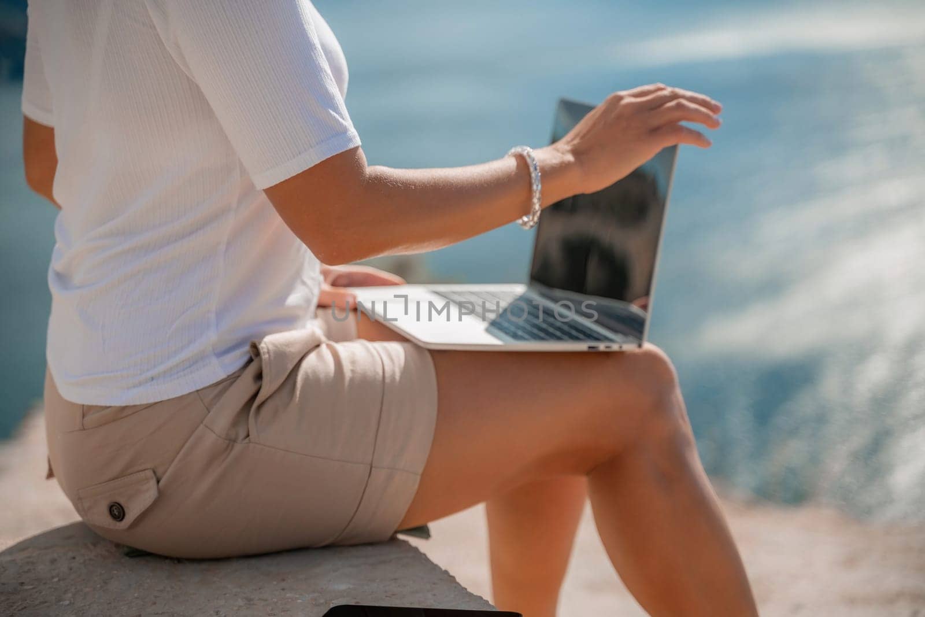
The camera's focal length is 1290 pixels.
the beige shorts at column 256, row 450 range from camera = 1135 millimetres.
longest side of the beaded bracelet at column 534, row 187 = 75 millimetres.
